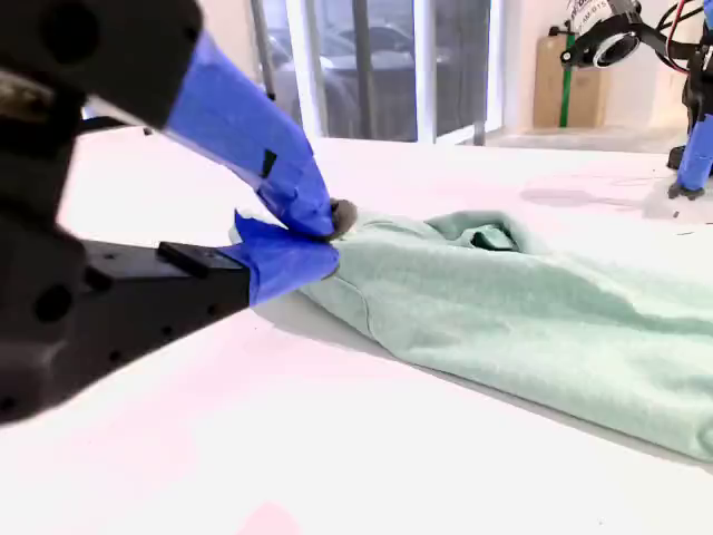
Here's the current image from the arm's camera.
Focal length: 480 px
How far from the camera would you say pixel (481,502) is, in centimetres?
Somewhere near 11.8 centimetres.
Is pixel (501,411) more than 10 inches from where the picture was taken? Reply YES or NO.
NO
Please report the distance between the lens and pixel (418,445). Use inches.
Around 5.3 inches.
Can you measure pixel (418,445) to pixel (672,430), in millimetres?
It comes to 65 millimetres.
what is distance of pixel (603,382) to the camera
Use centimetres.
Approximately 13.9 centimetres.
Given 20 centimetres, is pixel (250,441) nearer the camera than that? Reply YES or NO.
YES
